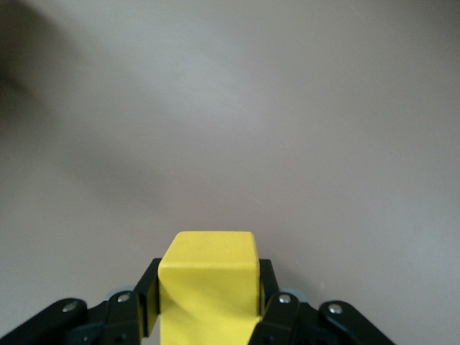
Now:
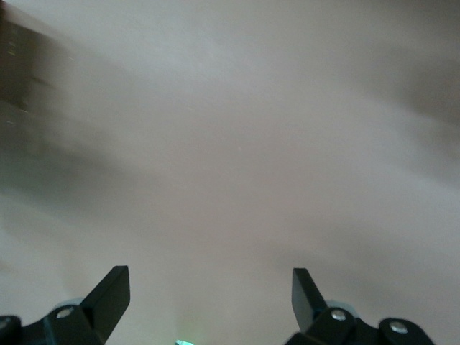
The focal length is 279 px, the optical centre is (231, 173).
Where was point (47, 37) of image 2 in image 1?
[61, 22]
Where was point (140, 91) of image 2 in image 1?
[187, 150]
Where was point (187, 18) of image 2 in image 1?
[297, 65]
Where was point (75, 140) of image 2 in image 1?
[50, 192]
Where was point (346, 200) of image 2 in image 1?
out of view
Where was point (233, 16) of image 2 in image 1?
[370, 86]
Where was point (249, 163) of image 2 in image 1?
hidden
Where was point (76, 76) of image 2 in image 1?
[87, 95]
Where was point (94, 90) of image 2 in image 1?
[110, 124]
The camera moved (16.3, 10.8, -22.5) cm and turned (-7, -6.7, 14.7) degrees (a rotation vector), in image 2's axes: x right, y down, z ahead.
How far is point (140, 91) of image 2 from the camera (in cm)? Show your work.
Same point in image 1: (187, 150)
Lens distortion: small
With the camera's turn undone = (187, 150) rotated by (7, 6.7, -14.7) degrees = (210, 124)
Shift in x = 210 - 140 = 70 px
Pixels from centre = 210 - 231 = -21 px
Depth = (focal length * move right - pixels from centre * move ahead) / shift = (279 * 16.3 - (-21) * (-22.5)) / 70 = (4547.7 - 472.5) / 70 = 4075.2 / 70 = 58.2 cm
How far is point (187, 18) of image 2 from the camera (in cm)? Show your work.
Same point in image 1: (297, 65)
Lens distortion: small
With the camera's turn undone = (297, 65) rotated by (7, 6.7, -14.7) degrees = (300, 1)
Shift in x = 300 - 187 = 113 px
Pixels from centre = 300 - 231 = 69 px
Depth = (focal length * move right - pixels from centre * move ahead) / shift = (279 * 16.3 - 69 * (-22.5)) / 113 = (4547.7 - (-1552.5)) / 113 = 6100.2 / 113 = 54.0 cm
